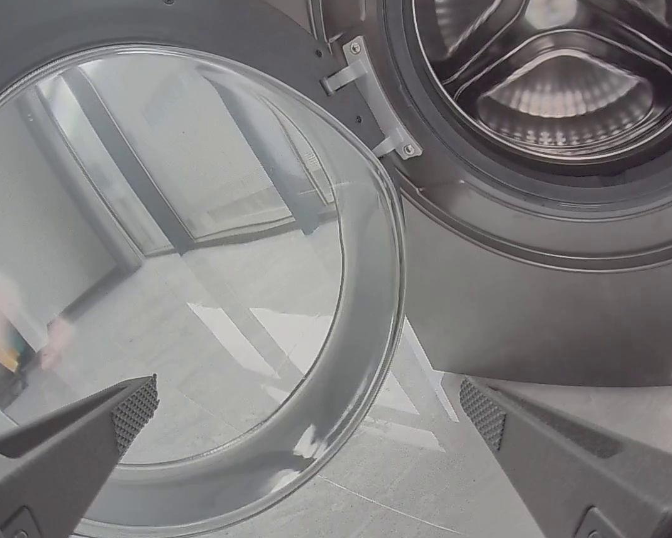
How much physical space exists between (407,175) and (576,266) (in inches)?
7.87

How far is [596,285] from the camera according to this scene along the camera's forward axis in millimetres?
300

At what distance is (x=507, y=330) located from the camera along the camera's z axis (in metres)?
0.409

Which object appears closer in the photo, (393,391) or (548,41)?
(548,41)

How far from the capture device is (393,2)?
0.217 meters

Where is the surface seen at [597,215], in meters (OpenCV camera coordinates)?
(0.237, -0.039, 0.253)

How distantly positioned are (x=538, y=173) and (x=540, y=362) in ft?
0.865

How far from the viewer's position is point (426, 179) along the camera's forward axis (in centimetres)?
32.2

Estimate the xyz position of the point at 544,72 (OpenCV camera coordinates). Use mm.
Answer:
(325, -280, 396)

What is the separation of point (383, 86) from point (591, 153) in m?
0.229

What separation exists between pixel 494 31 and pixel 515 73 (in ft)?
0.238

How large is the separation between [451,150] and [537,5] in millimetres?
310

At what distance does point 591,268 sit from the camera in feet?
0.954

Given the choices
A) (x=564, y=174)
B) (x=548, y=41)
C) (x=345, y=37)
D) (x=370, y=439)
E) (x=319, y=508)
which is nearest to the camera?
(x=345, y=37)

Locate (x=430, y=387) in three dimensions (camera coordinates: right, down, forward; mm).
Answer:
(170, 214, 579)

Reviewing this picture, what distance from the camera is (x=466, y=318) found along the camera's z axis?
0.434 meters

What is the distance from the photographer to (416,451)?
1.611 ft

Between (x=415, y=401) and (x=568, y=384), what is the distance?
0.252 m

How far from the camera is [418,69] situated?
0.265 meters

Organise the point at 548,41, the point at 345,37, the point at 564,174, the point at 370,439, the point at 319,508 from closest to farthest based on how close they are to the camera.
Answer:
1. the point at 345,37
2. the point at 564,174
3. the point at 548,41
4. the point at 319,508
5. the point at 370,439

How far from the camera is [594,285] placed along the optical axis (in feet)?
0.988

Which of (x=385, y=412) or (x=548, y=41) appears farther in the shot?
(x=385, y=412)

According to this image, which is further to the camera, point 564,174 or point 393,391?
point 393,391
